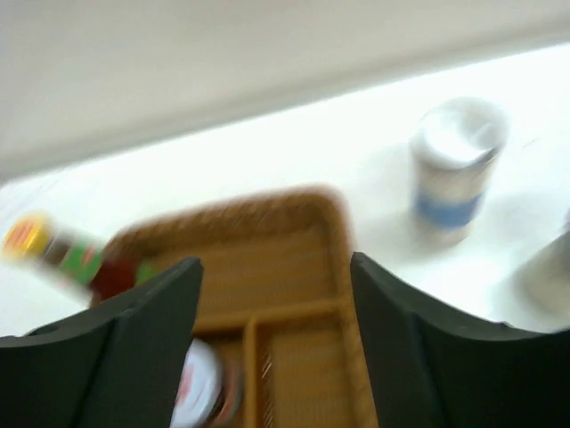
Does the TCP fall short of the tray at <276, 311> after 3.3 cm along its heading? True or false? True.
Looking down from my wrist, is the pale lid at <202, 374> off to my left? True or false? True.
